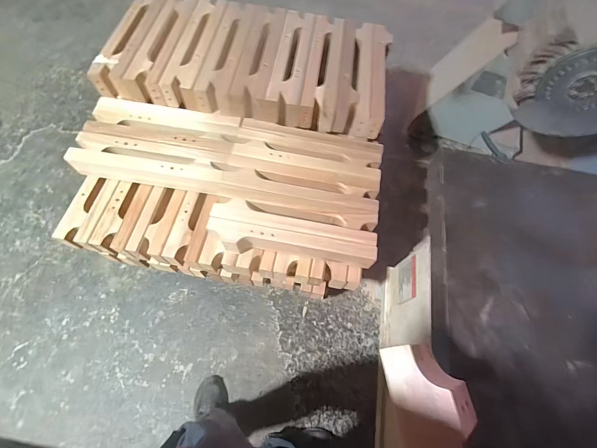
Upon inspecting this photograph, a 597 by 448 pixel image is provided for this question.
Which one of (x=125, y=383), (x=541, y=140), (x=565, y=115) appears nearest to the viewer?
(x=565, y=115)

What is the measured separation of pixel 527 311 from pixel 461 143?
61.54 inches

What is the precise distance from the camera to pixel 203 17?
115.2 centimetres

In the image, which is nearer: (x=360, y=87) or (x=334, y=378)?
(x=360, y=87)

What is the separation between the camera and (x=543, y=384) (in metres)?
0.461

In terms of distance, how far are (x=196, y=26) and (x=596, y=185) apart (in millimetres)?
1320

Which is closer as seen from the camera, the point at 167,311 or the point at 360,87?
the point at 360,87

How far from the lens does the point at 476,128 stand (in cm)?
169.2

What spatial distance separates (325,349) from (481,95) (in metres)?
1.514

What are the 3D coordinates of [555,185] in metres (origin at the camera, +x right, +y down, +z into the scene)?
(0.545, -0.081, 0.620)

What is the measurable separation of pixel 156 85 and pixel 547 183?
1.149 m

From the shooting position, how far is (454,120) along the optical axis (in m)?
1.727

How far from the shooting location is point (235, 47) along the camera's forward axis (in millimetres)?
1071

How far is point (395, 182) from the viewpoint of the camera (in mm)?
1778

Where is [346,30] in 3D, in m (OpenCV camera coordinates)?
(0.193, -0.782, 1.183)

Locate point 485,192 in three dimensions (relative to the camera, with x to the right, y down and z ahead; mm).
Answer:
(389, -65, 609)

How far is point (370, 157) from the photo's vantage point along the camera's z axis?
103.4cm

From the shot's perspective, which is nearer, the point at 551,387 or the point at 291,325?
the point at 551,387

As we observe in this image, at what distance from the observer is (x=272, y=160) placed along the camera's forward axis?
3.309 ft

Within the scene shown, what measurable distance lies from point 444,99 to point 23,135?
2.314m

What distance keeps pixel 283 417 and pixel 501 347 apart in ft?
3.045

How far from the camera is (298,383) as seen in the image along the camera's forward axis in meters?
1.177

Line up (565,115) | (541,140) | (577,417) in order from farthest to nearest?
(541,140), (565,115), (577,417)
